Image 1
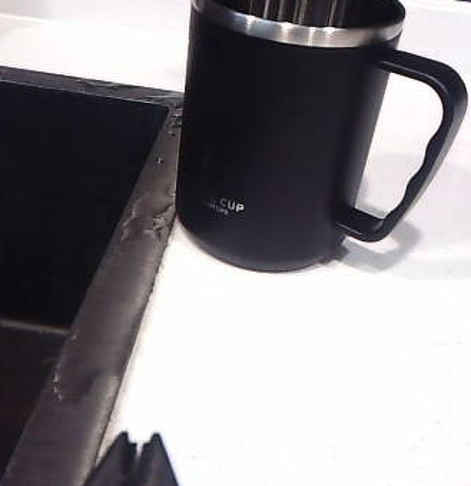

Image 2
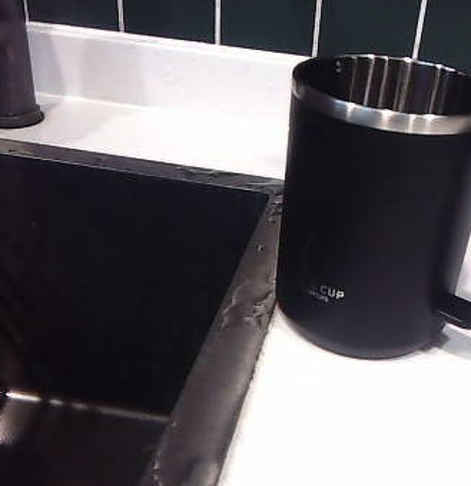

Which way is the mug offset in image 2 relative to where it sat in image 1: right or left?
Right.
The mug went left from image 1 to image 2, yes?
No.
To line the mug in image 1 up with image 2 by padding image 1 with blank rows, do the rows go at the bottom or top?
Top.
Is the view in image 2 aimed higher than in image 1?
Yes.
